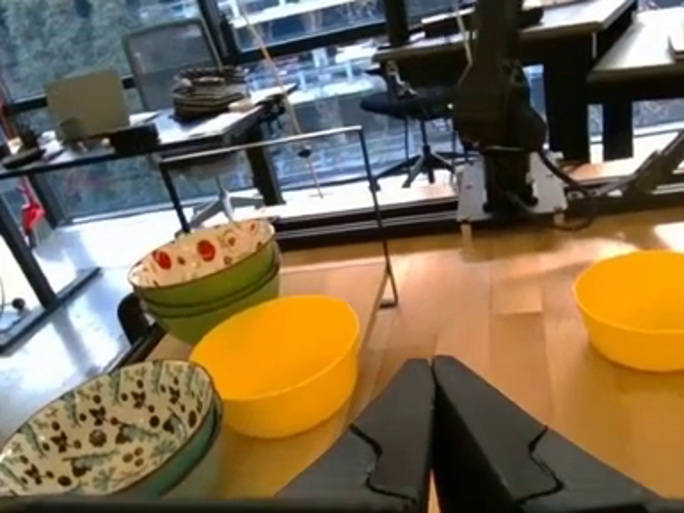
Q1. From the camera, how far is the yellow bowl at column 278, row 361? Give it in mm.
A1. 439

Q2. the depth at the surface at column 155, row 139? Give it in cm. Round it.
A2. 205

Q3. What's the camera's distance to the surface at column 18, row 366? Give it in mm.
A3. 2403

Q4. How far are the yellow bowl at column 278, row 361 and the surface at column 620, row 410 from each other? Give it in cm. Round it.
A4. 25

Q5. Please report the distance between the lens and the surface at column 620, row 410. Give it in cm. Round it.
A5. 38

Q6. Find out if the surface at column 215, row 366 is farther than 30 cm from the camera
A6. Yep.

